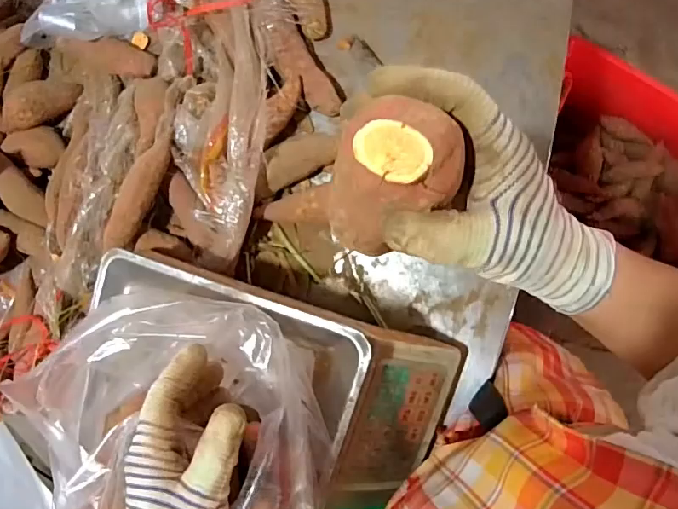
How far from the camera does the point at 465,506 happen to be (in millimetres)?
262

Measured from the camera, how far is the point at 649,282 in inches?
10.43

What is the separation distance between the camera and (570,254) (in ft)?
0.841

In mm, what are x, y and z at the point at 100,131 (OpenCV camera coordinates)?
(-262, -137, 524)

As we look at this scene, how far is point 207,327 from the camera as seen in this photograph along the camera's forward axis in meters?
0.330

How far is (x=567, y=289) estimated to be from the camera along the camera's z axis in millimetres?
264

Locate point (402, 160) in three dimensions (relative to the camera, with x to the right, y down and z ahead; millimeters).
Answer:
(25, -37, 204)

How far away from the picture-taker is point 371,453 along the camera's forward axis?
0.424 m

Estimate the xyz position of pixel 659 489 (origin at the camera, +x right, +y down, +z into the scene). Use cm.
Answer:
(12.6, 8.9, 15.9)

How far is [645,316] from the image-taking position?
26.7 centimetres

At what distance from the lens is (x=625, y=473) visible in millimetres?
184

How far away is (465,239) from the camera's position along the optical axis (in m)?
0.226
